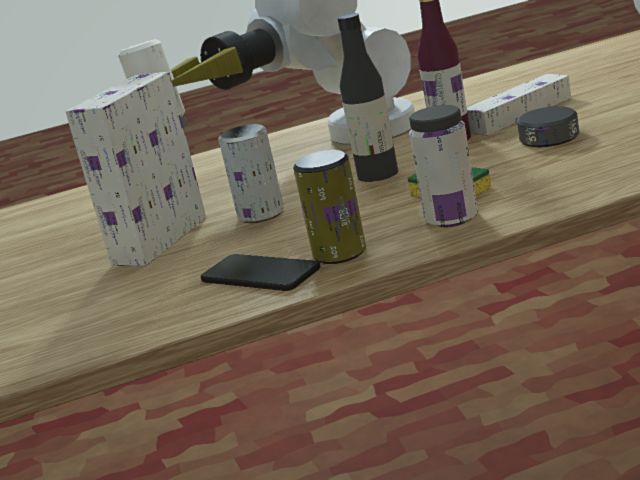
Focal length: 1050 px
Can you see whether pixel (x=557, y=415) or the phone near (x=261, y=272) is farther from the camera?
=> Pixel (x=557, y=415) is farther.
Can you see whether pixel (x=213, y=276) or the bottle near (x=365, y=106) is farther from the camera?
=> The bottle near (x=365, y=106) is farther.
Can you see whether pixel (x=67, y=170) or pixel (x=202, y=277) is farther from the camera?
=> Pixel (x=67, y=170) is farther.
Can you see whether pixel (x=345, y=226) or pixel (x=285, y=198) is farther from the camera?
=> Pixel (x=285, y=198) is farther.
